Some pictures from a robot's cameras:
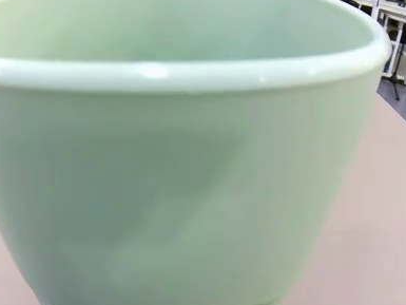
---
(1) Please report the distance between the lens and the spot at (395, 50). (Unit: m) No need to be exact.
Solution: 2.93m
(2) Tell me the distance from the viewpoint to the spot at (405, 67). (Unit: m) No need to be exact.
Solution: 3.10m
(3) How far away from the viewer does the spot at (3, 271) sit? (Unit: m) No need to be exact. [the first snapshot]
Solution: 0.19m
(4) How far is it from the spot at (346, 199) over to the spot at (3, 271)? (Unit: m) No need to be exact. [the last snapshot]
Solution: 0.25m
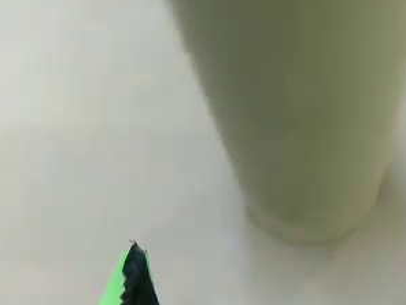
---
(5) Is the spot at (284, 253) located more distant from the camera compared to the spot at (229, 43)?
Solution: yes
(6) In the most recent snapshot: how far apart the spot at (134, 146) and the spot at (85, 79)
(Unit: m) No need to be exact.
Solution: 0.07m
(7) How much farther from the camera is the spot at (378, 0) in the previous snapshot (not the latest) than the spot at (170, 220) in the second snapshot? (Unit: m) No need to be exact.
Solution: 2.26m
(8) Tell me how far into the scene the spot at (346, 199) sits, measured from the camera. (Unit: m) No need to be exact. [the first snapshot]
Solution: 0.28m
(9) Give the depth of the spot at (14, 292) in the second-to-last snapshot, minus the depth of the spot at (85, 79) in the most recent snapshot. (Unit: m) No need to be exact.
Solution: -0.14m
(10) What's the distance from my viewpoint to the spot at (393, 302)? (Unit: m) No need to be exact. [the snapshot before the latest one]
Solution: 0.20m
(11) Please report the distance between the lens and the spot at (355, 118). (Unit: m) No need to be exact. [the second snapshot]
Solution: 0.14m
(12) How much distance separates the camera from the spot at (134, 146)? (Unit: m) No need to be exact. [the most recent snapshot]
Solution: 0.28m
